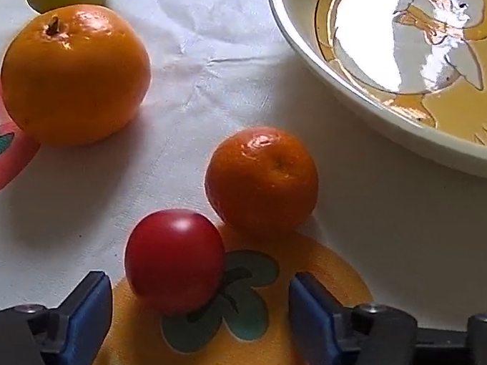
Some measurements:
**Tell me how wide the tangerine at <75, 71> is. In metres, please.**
0.060 m

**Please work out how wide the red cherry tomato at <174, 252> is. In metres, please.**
0.030 m

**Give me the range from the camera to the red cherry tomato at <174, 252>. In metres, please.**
0.157 m

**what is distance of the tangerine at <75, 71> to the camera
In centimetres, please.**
19.0 cm

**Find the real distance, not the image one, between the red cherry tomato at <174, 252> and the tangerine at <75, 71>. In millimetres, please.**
78 mm

